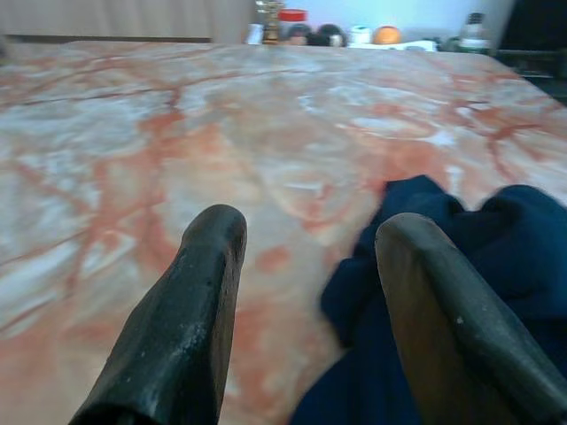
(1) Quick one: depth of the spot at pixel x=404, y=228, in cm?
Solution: 8.8 centimeters
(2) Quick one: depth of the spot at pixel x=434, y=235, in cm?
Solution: 8.1 centimeters
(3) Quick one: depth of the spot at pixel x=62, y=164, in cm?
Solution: 33.0 centimeters
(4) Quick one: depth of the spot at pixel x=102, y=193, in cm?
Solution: 29.1 centimeters
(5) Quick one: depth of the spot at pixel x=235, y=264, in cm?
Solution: 8.5 centimeters
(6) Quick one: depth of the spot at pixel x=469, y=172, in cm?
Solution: 32.9 centimeters
